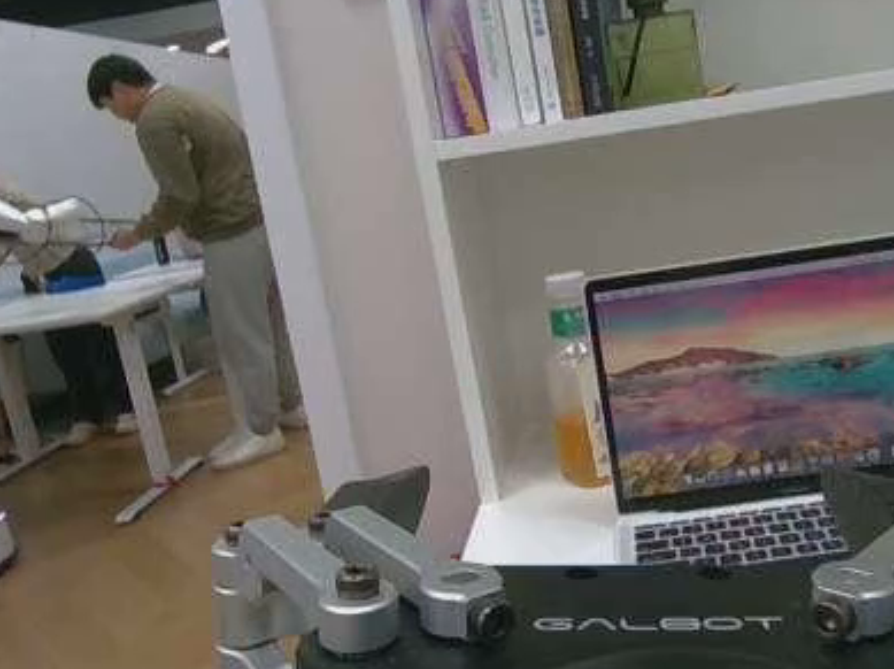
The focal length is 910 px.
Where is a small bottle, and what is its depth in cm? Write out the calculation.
Position in the image: (571, 364)
Opposite edges: (557, 274), (587, 486)
Span in pixels = √((587 - 557)² + (486 - 274)²) = 214 px
Real span ≈ 20.4 cm
Distance from the camera = focal length · real span / span in pixels = 910 · 20.4 / 214 = 86.7 cm
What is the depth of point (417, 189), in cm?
106.2
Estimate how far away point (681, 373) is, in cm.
74.5
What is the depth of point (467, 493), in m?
1.12
